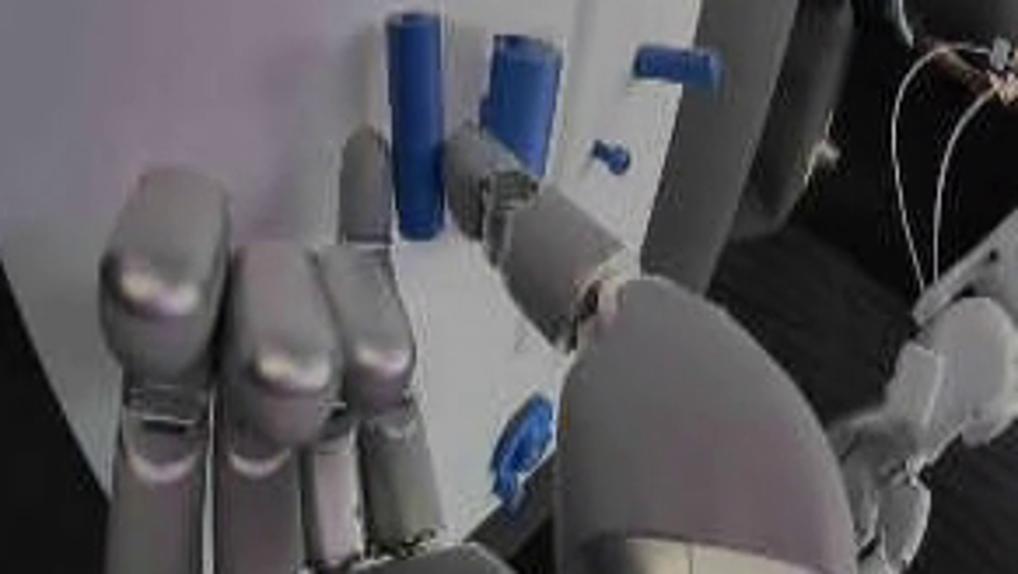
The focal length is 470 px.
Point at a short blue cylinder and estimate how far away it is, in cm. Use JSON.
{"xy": [522, 92], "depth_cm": 15.0}
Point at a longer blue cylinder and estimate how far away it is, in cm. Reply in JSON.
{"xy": [421, 124], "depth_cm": 12.6}
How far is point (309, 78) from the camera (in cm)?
12.9
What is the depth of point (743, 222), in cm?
130.4
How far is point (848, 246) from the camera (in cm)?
236.2
